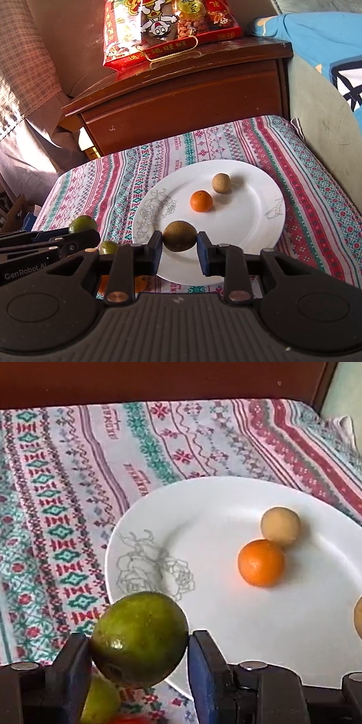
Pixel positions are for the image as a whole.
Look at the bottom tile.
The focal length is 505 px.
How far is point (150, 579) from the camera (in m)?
0.290
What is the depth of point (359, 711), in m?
0.080
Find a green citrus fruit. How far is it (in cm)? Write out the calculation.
Location: (140, 639)
Endpoints: (103, 677), (176, 604)
Apparent size = √((176 - 103)² + (677 - 604)²) = 103 px
True size ≈ 3.2 cm
Distance from the camera = focal length · true size / apparent size = 505 · 3.2 / 103 = 15.7 cm
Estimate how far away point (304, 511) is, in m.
0.362
